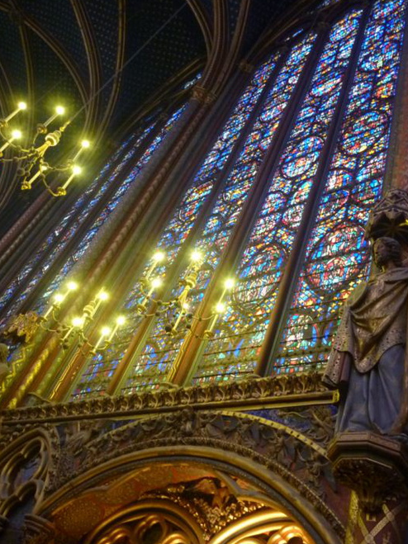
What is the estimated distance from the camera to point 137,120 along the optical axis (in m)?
17.0

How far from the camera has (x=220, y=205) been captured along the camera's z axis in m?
10.1

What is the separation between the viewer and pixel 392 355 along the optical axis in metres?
4.04

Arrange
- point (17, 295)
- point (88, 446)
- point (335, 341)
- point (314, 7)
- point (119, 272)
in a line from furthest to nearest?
point (314, 7)
point (17, 295)
point (119, 272)
point (88, 446)
point (335, 341)

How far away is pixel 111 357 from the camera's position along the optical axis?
845 centimetres

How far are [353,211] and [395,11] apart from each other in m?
6.66

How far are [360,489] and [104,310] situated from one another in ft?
20.4

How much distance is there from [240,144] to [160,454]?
7.33 meters

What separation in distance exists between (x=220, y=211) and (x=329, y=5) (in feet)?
24.7

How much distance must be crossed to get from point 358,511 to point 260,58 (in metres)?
13.2

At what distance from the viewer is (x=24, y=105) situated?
24.9 ft

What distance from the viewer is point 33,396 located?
8248 mm

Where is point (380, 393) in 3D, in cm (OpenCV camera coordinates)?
(123, 85, 389)

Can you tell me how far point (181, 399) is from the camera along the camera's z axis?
6.26 m

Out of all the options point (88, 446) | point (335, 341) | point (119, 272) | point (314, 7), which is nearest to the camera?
point (335, 341)

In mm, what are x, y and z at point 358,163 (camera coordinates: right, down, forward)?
(2374, -1671, 8600)

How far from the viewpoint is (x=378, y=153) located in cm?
849

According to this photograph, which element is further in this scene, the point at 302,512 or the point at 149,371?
the point at 149,371

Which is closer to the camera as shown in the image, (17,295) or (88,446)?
(88,446)

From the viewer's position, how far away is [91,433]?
675cm

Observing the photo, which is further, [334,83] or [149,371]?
[334,83]

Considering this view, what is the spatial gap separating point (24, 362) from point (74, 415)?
181 cm

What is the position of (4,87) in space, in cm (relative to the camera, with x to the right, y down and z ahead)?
(-682, -630, 1942)
